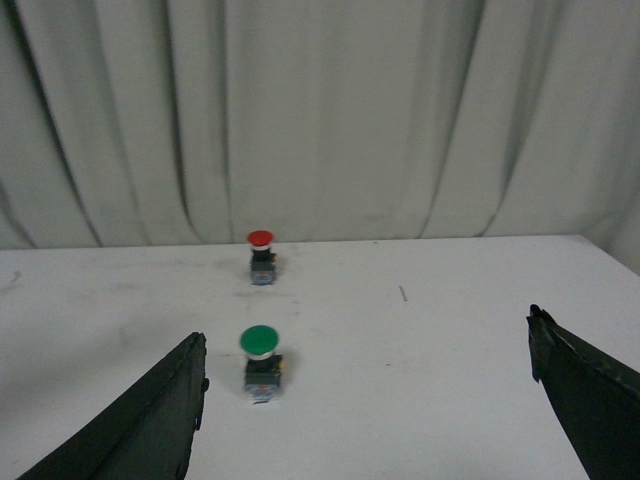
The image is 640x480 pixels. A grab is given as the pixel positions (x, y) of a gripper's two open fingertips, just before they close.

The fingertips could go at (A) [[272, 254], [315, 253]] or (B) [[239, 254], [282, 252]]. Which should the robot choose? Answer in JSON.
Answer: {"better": "B", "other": "finger_hits_object"}

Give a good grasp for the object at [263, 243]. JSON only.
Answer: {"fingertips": [[241, 256], [280, 253]]}

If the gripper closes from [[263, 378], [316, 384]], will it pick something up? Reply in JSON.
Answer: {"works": false, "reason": "finger_hits_object"}

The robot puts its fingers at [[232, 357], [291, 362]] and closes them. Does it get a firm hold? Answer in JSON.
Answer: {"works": true}

